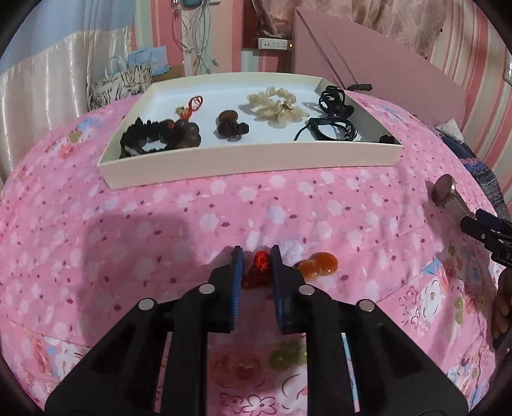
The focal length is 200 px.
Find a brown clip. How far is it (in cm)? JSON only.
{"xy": [229, 125], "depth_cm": 20.5}
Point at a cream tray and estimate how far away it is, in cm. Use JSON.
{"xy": [250, 160], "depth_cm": 16.6}
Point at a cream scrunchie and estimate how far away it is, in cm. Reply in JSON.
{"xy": [275, 107], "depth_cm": 22.6}
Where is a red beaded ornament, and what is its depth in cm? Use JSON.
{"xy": [261, 261], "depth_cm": 11.5}
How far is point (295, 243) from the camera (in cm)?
13.5
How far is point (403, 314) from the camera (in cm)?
9.5
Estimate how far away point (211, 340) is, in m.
0.090
